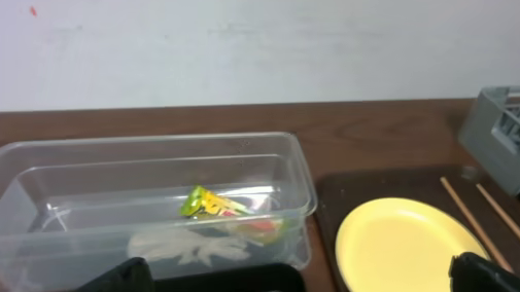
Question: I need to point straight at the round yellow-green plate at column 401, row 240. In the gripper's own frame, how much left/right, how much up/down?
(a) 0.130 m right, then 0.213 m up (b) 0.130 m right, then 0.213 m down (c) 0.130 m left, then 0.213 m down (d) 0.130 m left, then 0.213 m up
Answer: b

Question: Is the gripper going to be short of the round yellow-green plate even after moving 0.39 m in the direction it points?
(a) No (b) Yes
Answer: a

